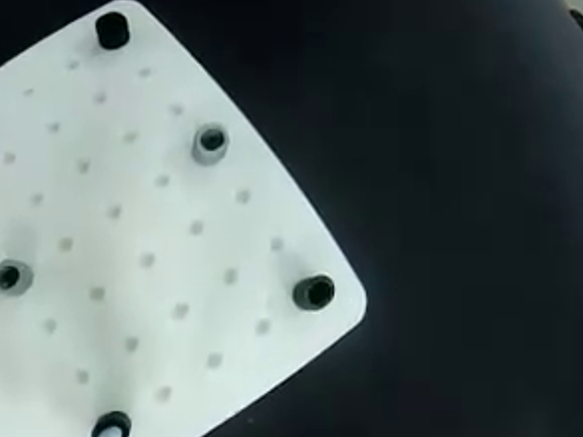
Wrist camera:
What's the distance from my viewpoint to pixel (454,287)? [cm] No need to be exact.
Approx. 18 centimeters
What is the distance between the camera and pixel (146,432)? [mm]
Approx. 120 millimeters
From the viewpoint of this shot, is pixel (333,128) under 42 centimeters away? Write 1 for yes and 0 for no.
1
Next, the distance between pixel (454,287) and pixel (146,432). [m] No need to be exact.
Approx. 0.14 meters
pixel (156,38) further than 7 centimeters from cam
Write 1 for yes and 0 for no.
1
